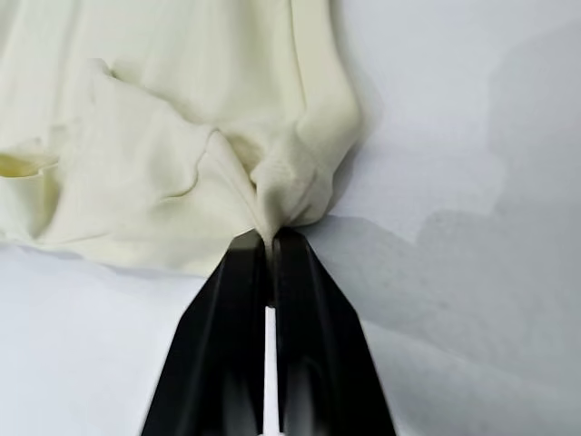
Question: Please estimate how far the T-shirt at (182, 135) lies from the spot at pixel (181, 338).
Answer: 8.3 centimetres.

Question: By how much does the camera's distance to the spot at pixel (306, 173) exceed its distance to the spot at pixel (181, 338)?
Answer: 2.1 centimetres.

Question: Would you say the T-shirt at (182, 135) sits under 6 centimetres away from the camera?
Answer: No.

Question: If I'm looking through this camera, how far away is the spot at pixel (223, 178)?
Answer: 9.7 centimetres.

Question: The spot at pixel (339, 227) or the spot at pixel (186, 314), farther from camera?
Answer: The spot at pixel (339, 227).

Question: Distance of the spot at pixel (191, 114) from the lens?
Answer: 11.3 centimetres.

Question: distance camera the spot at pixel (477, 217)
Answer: 7.7 centimetres.

